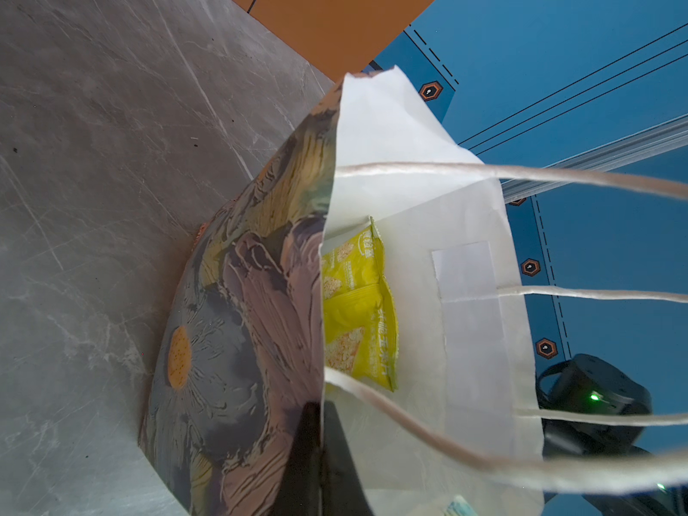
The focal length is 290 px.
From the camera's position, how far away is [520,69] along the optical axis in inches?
21.36

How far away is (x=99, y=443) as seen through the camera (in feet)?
0.740

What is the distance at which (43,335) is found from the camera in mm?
214

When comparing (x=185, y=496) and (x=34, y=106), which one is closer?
(x=185, y=496)

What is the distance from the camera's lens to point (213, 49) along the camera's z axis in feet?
1.235

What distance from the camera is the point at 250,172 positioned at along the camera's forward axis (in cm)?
38.0

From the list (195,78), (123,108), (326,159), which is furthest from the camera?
(195,78)

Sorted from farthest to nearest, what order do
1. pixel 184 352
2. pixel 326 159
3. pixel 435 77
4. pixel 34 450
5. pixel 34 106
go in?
pixel 435 77 → pixel 34 106 → pixel 34 450 → pixel 184 352 → pixel 326 159

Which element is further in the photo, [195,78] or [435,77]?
[435,77]

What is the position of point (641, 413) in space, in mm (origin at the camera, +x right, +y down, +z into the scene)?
(293, 143, 314)

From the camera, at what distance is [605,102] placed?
0.610 m

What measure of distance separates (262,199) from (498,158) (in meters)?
0.808

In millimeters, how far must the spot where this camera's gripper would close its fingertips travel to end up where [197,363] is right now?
94

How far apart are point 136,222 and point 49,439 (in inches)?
7.02

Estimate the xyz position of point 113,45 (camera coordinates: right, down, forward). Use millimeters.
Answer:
(-249, -215, 289)

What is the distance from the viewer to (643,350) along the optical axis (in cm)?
67.1

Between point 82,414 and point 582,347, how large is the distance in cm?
93.8

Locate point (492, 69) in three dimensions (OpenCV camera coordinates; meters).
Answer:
(0.265, -0.320, 0.541)

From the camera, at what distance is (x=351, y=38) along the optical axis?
0.477m

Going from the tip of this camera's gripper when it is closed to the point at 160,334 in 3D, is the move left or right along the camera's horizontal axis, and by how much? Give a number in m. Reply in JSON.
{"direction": "left", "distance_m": 0.172}

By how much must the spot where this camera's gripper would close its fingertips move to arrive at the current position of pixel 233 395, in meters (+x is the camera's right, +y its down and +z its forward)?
(-0.040, 0.006, 0.029)

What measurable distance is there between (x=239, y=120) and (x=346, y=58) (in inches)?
9.70

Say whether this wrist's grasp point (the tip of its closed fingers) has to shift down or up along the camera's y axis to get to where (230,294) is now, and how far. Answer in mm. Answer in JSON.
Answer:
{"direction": "up", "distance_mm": 33}

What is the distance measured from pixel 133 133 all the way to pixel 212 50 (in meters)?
0.170

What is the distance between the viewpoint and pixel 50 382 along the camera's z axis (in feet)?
0.694

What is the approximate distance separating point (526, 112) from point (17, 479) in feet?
2.878
